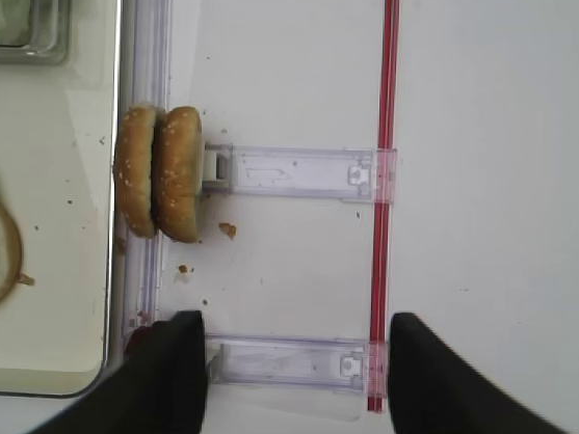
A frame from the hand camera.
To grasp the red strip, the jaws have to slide right.
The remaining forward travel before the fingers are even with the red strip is 20.5 centimeters.
